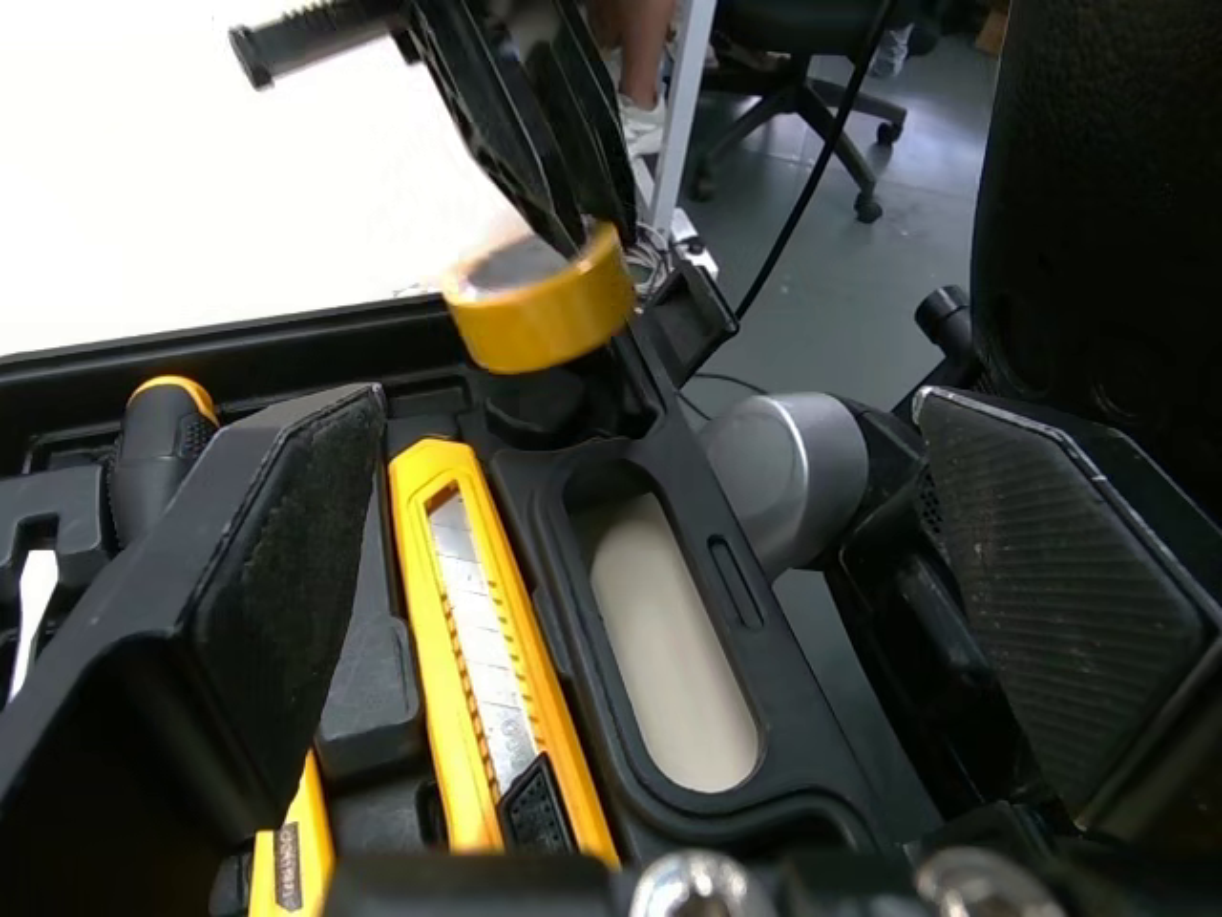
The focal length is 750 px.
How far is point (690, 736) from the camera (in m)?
0.178
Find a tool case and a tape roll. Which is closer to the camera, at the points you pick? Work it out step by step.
Tool case: pixel (625, 447), depth ≈ 22.4 cm
Tape roll: pixel (531, 310), depth ≈ 18.8 cm
Comparison: 18.8 < 22.4
Closer: tape roll
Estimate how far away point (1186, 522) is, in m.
0.064
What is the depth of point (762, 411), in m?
0.287
